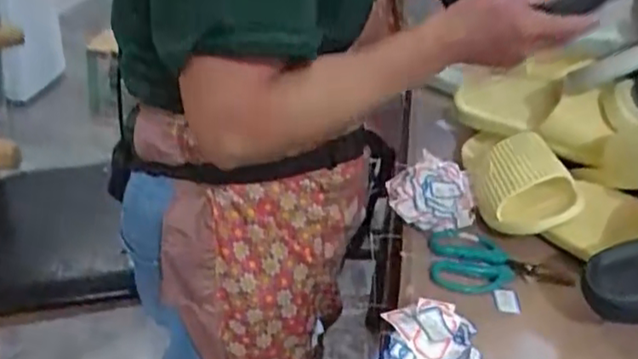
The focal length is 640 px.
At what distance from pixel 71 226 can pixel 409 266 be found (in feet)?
2.430

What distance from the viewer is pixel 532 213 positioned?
2.361ft

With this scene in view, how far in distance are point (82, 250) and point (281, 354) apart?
23.79 inches

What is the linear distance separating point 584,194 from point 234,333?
414 millimetres

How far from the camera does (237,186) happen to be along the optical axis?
633 mm

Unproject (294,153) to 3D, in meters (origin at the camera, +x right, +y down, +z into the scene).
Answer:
(-0.024, -0.026, 0.635)

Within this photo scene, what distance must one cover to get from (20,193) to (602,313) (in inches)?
39.05

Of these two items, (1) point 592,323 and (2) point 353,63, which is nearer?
(2) point 353,63

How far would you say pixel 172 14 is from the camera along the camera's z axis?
1.518 ft

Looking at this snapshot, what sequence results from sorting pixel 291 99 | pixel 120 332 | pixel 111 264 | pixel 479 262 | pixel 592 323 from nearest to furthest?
pixel 291 99 < pixel 592 323 < pixel 479 262 < pixel 111 264 < pixel 120 332

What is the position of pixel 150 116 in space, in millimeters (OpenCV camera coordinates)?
(-165, -62, 634)

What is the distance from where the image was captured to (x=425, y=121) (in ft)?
3.522

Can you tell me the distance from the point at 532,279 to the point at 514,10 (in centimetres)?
28.6

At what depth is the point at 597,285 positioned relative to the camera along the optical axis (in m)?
0.605

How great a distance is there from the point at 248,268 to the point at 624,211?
41.2cm

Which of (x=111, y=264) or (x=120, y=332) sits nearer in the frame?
(x=111, y=264)

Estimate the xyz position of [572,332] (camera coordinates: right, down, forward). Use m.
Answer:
(0.242, 0.146, 0.614)

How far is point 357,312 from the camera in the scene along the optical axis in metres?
1.887

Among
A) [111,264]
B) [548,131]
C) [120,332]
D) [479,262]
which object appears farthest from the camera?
[120,332]

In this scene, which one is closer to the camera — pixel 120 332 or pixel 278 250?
pixel 278 250

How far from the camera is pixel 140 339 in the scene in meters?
1.590

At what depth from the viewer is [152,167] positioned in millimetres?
653

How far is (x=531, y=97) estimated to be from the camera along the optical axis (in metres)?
0.905
